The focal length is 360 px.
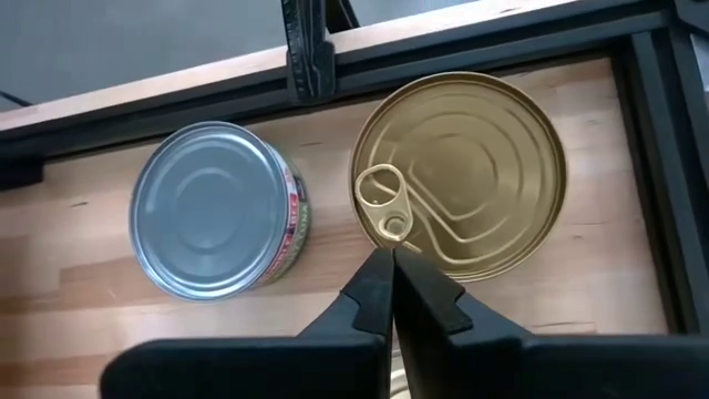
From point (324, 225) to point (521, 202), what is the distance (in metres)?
0.098

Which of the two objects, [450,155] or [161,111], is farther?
[161,111]

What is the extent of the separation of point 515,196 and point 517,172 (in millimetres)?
10

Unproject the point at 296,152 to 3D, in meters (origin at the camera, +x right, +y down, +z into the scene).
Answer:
(-0.036, -0.027, 0.201)

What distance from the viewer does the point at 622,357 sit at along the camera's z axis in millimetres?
35

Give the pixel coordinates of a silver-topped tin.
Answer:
(215, 211)

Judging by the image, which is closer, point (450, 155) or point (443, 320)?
point (443, 320)

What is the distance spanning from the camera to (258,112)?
200mm

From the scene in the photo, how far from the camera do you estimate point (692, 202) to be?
142 mm

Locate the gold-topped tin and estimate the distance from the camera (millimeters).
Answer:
(460, 172), 151 millimeters

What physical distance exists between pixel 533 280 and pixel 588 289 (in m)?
0.023

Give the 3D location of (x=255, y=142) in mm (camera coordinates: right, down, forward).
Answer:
(-50, -28, 172)

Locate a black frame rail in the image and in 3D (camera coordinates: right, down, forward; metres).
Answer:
(654, 143), at (0.121, -0.023, 0.146)

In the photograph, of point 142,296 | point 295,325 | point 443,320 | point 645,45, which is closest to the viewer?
point 443,320

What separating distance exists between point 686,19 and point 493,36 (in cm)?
7.4

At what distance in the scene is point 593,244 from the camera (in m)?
0.163

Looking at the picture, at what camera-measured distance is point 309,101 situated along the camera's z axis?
0.173 metres

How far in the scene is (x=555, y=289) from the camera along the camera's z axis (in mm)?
164

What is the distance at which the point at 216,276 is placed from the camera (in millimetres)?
168

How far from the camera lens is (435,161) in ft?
0.502
